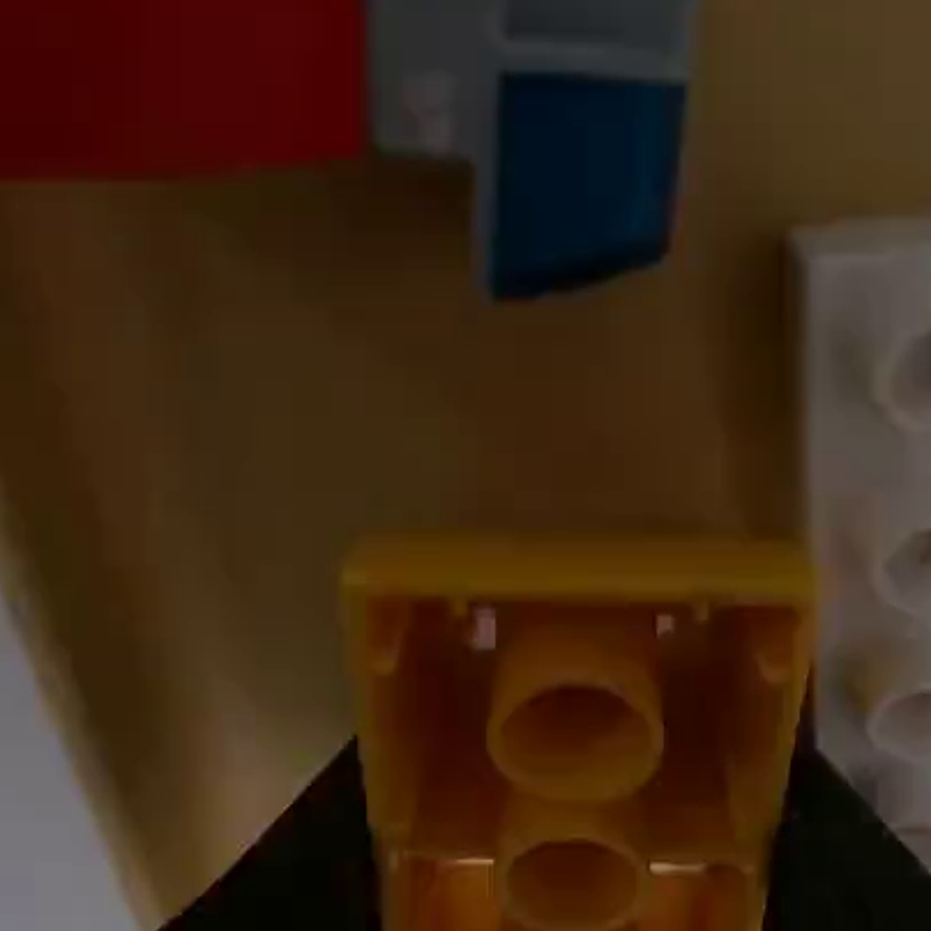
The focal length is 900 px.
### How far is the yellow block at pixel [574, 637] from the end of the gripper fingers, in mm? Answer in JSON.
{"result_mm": 34}

